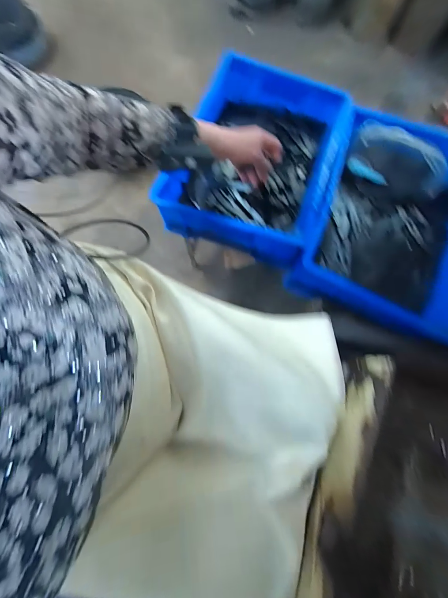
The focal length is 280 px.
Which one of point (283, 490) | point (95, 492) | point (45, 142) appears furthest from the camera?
point (283, 490)

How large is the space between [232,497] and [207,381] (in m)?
0.150

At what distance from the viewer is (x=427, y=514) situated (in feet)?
1.513

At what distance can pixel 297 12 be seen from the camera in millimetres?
1522

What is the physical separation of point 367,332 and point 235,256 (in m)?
0.786

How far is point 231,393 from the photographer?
42.1 cm

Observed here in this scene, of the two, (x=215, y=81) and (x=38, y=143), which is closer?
(x=38, y=143)

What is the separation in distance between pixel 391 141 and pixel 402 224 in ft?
0.593

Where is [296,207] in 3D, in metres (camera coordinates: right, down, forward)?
(0.163, -0.214, 0.618)

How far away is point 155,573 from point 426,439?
55.6 centimetres

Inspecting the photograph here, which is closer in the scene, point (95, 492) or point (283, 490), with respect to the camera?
point (95, 492)

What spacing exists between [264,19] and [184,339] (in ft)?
7.241

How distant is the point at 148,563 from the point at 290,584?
15.8cm

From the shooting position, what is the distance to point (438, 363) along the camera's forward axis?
0.501 m

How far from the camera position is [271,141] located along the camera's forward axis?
1.458ft

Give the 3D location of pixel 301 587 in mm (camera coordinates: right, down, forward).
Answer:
(83, 308, 349)

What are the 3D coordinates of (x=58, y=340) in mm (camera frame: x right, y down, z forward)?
(-97, 22, 165)

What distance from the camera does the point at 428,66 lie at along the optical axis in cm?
151.0

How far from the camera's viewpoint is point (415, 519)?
0.468m

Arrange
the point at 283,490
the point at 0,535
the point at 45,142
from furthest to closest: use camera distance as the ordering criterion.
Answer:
the point at 283,490, the point at 45,142, the point at 0,535

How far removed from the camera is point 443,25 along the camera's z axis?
160.0 centimetres

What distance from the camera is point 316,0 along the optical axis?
145.6 cm

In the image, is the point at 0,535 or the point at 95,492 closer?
the point at 0,535
